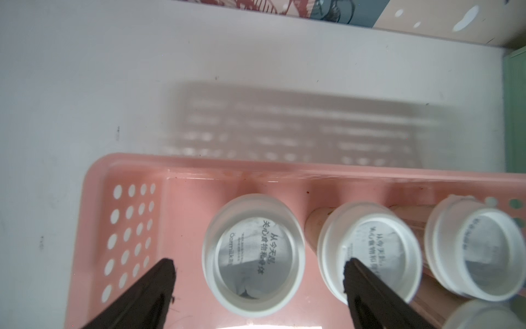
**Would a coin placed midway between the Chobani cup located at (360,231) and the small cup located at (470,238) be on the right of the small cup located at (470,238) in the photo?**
no

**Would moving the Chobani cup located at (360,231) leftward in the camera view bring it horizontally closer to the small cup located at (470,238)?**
no

